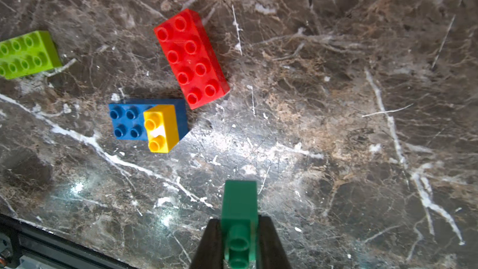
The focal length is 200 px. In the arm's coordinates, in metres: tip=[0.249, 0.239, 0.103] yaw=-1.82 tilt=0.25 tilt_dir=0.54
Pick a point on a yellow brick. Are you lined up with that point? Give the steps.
Yellow brick: at (161, 128)
Going straight down, the gripper lands at: (240, 228)
Offset right in the image: about -0.072 m
Offset up in the image: about 0.023 m
Image right, in the arm's axes = (cos(yaw), sin(yaw)) = (cos(-1.82), sin(-1.82)) = (-0.247, -0.969)
Image up, in the arm's axes = (-sin(yaw), cos(yaw)) = (0.969, -0.247)
Move = offset right * image right + offset up * image up = -0.072 * (-0.247, -0.969) + 0.023 * (0.969, -0.247) = (0.040, 0.064) m
New position = tip + move = (0.249, 0.239) + (0.040, 0.064) = (0.289, 0.303) m
Distance to move = sqrt(0.040^2 + 0.064^2) = 0.075 m
Lined up (within 0.02 m)? 0.075 >= 0.02, so no
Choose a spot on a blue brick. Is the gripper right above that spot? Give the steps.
Blue brick: at (128, 123)
Going straight down, the gripper lands at: (240, 228)
Offset right in the image: about -0.117 m
Offset up in the image: about 0.017 m
Image right, in the arm's axes = (cos(yaw), sin(yaw)) = (cos(-1.82), sin(-1.82)) = (-0.247, -0.969)
Image up, in the arm's axes = (-sin(yaw), cos(yaw)) = (0.969, -0.247)
Move = offset right * image right + offset up * image up = -0.117 * (-0.247, -0.969) + 0.017 * (0.969, -0.247) = (0.045, 0.109) m
New position = tip + move = (0.249, 0.239) + (0.045, 0.109) = (0.294, 0.348) m
Distance to move = sqrt(0.045^2 + 0.109^2) = 0.118 m
Lined up (within 0.02 m)? 0.118 >= 0.02, so no
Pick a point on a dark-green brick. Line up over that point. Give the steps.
Dark-green brick: at (239, 202)
Going straight down, the gripper lands at: (240, 228)
Offset right in the image: about 0.000 m
Offset up in the image: about 0.016 m
Image right, in the arm's axes = (cos(yaw), sin(yaw)) = (cos(-1.82), sin(-1.82)) = (-0.247, -0.969)
Image up, in the arm's axes = (-sin(yaw), cos(yaw)) = (0.969, -0.247)
Move = offset right * image right + offset up * image up = 0.000 * (-0.247, -0.969) + 0.016 * (0.969, -0.247) = (0.016, -0.004) m
New position = tip + move = (0.249, 0.239) + (0.016, -0.004) = (0.265, 0.235) m
Distance to move = sqrt(0.016^2 + (-0.004)^2) = 0.016 m
Lined up to begin with (within 0.02 m)? 0.016 < 0.02, so yes
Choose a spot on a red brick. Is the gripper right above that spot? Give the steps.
Red brick: at (191, 58)
Going straight down, the gripper lands at: (240, 228)
Offset right in the image: about -0.052 m
Offset up in the image: about 0.070 m
Image right, in the arm's axes = (cos(yaw), sin(yaw)) = (cos(-1.82), sin(-1.82)) = (-0.247, -0.969)
Image up, in the arm's axes = (-sin(yaw), cos(yaw)) = (0.969, -0.247)
Move = offset right * image right + offset up * image up = -0.052 * (-0.247, -0.969) + 0.070 * (0.969, -0.247) = (0.081, 0.033) m
New position = tip + move = (0.249, 0.239) + (0.081, 0.033) = (0.330, 0.272) m
Distance to move = sqrt(0.081^2 + 0.033^2) = 0.087 m
Lined up (within 0.02 m)? 0.087 >= 0.02, so no
